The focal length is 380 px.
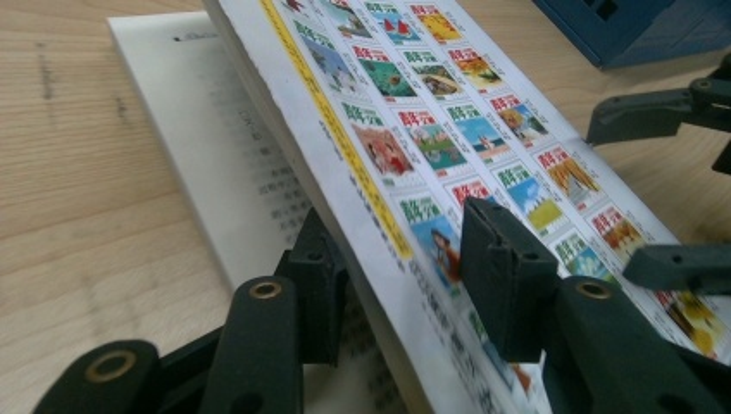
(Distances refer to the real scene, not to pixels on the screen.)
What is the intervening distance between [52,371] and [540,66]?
0.294 metres

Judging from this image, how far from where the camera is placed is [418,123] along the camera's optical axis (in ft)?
0.512

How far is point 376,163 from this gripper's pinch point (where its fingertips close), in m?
0.023

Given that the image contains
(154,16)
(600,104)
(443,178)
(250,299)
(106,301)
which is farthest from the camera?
(600,104)

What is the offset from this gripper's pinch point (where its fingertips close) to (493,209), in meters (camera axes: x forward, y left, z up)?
(-0.020, -0.022, 0.007)

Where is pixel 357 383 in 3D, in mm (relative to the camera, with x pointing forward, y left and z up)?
(100, 2, -47)

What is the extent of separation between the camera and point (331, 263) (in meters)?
0.079

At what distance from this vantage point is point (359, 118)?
0.130 meters

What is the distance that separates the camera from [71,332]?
0.102 meters

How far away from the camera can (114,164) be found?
0.424 ft

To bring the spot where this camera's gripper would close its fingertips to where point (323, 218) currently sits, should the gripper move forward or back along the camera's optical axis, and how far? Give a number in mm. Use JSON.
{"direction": "back", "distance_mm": 21}

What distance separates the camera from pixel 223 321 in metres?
0.115

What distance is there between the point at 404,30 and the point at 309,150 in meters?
0.129

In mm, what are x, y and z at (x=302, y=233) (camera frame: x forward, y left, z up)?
(86, 15, -6)

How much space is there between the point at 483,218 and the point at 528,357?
0.104ft

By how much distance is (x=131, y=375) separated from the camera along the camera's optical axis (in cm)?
5.2

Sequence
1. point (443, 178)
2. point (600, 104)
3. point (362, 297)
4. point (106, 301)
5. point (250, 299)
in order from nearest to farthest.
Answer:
point (250, 299) → point (362, 297) → point (106, 301) → point (443, 178) → point (600, 104)

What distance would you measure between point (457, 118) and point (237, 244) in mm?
111

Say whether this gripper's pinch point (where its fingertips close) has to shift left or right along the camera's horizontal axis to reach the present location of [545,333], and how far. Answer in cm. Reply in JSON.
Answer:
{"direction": "right", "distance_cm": 2.5}

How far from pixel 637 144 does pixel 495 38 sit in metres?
0.118

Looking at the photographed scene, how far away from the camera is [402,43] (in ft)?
0.607

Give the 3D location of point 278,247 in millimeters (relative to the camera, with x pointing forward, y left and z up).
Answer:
(110, 26, -12)

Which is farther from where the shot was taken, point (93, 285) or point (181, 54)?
point (181, 54)

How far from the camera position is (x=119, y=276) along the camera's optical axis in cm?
11.2

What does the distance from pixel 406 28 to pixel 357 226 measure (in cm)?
14.3

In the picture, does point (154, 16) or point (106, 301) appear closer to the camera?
point (106, 301)

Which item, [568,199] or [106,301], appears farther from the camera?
[568,199]
